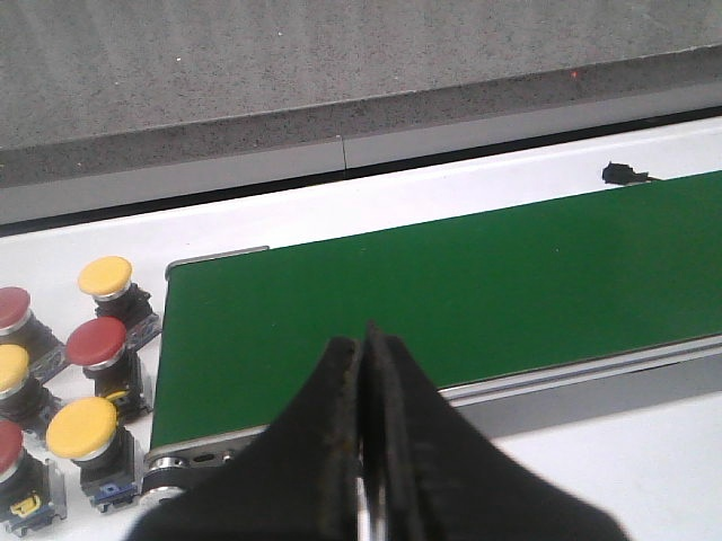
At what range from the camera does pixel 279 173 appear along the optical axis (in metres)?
0.591

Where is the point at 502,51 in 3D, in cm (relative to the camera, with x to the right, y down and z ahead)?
(14.9, -20.7, 59.2)

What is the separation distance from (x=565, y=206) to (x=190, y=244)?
34.6 centimetres

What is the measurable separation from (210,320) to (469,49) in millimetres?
410

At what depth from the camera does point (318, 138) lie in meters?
0.562

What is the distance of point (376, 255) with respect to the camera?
0.415 m

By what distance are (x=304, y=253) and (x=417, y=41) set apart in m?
0.332

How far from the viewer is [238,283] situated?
1.321 feet

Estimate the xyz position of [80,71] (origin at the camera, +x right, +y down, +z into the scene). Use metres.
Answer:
(-0.311, -0.192, 0.617)

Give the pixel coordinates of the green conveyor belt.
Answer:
[451, 293]

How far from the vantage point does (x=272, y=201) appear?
23.03 inches

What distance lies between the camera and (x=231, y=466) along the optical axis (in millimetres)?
68

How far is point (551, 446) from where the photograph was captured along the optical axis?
36.9 centimetres

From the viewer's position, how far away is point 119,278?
409 mm

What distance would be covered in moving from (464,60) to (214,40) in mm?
297

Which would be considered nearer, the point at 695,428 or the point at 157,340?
the point at 695,428

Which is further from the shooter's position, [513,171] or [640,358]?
[513,171]
